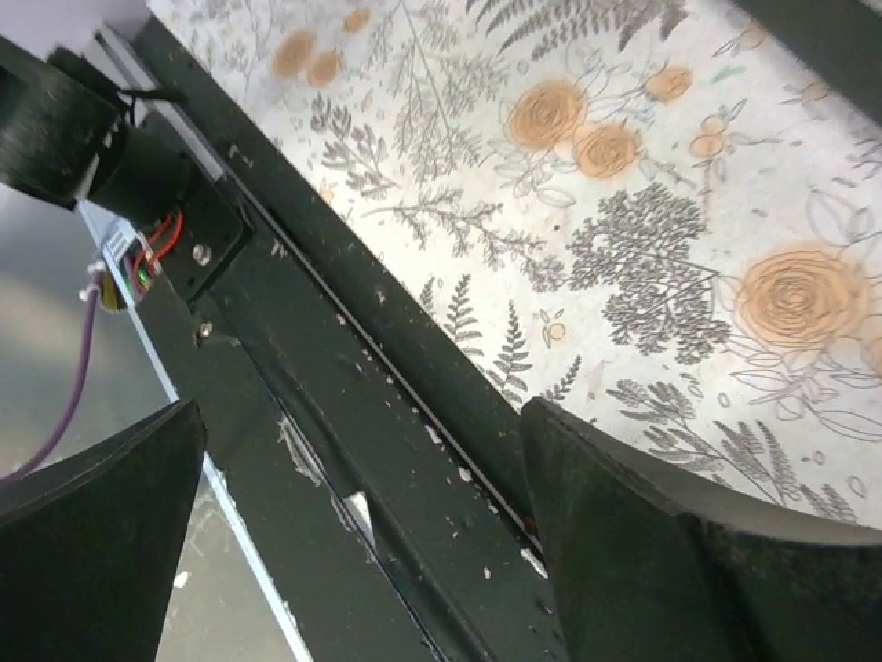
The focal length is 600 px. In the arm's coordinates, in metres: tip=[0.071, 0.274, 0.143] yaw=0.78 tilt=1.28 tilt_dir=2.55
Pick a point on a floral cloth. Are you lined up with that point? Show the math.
Floral cloth: at (642, 213)
Going straight down, the gripper lands at: (540, 468)
Error right in the picture ≈ 0.057 m
Error up in the picture ≈ 0.107 m
Picture right, in the arm's axes = (cos(yaw), sin(yaw)) = (cos(0.78), sin(0.78)) = (0.711, 0.703)
Picture up, in the arm's axes = (-sin(yaw), cos(yaw)) = (-0.703, 0.711)
Move = error right × picture right + error up × picture up = 0.057 × (0.711, 0.703) + 0.107 × (-0.703, 0.711) = (-0.035, 0.116) m
Target = tip + move = (0.071, 0.274) + (-0.035, 0.116) = (0.036, 0.390) m
Distance to move = √((-0.035)² + 0.116²) = 0.121 m
Lined up (within 0.02 m)? 0.121 ≥ 0.02, so no
